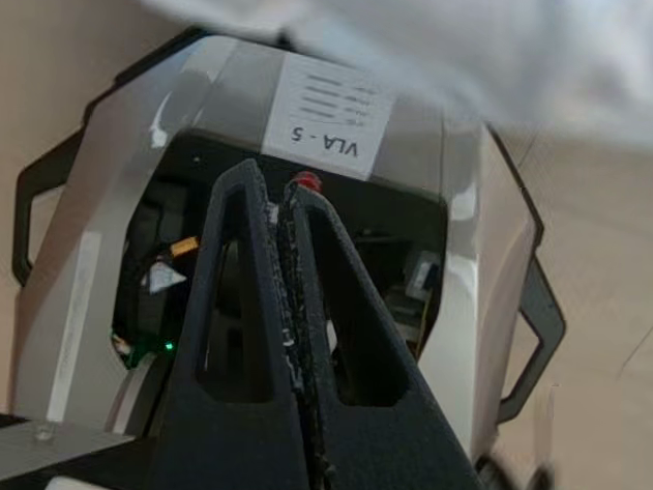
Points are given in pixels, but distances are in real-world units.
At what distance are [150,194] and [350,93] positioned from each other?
0.243 metres

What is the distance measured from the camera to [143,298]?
2.449 feet

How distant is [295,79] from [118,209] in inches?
9.16

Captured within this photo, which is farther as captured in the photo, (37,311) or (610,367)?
(610,367)

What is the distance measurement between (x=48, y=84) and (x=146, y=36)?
165 millimetres

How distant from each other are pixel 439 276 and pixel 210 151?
26.5cm

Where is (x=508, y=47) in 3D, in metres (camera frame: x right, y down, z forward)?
(0.071, -0.079, 0.278)

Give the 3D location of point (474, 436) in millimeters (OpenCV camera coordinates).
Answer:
(147, 197, 720)

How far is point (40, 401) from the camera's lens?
0.783 meters

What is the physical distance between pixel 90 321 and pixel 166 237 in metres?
0.131

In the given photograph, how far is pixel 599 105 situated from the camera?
289mm

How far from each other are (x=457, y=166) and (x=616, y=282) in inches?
17.60

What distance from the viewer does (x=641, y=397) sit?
1.030 meters

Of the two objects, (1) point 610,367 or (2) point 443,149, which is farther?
(1) point 610,367

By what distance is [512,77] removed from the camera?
11.53 inches

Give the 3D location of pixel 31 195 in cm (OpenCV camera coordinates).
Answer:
(-32.0, -5.4, 68.3)

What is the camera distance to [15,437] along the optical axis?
356 mm

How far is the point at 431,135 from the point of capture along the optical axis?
1.896ft

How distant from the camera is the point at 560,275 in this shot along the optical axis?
0.939 m

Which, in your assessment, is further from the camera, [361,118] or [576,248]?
[576,248]

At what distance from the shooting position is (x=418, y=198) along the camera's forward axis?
616 mm
